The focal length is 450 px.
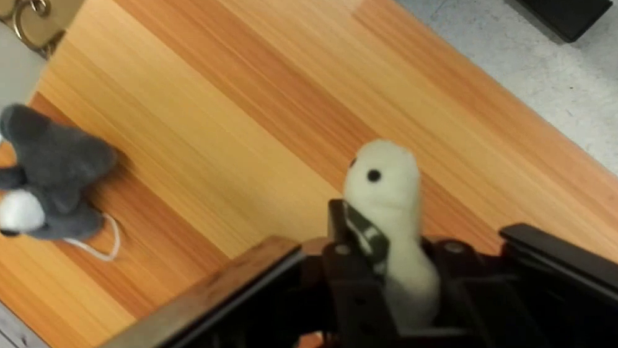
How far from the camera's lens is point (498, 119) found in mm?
206

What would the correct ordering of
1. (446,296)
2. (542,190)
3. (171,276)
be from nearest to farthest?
(446,296), (542,190), (171,276)

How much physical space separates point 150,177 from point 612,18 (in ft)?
2.632

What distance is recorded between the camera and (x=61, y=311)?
0.255 meters

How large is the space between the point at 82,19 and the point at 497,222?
8.89 inches

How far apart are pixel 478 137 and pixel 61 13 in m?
0.301

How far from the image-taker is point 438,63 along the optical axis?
207 mm

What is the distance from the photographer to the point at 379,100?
0.703ft

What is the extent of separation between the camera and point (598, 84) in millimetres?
764

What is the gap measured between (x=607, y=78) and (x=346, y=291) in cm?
83.2

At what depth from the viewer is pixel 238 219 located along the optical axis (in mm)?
234

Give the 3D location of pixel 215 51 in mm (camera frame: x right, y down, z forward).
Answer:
(-46, -60, 223)

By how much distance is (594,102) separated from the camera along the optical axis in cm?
76.8

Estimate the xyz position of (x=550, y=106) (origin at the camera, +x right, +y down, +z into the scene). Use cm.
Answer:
(39.9, -11.2, 77.8)

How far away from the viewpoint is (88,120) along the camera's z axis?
237 mm

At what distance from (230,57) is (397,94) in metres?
0.083

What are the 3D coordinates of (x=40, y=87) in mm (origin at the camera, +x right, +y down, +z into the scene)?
(-143, -46, 236)

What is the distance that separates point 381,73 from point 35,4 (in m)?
0.273

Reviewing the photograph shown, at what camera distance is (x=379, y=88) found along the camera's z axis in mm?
214

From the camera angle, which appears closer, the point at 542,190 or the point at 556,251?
the point at 556,251

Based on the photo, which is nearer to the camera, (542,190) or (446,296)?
(446,296)

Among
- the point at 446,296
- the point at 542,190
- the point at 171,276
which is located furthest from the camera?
the point at 171,276
